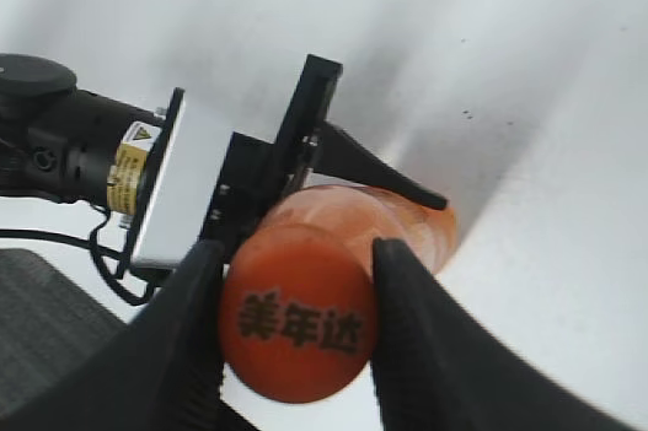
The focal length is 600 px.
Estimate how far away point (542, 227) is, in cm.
36.3
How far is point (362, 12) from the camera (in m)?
0.408
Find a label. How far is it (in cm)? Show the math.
Location: (138, 141)
Edges: (116, 210), (144, 123)
Size in pixels = sqrt((144 - 116)**2 + (210 - 123)**2) = 91 px
True size ~ 4.5 cm
Distance = focal length * true size / size in pixels = 600 * 4.5 / 91 = 29.7 cm
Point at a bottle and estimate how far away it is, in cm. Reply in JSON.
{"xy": [296, 311], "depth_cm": 10.3}
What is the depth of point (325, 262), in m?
0.104
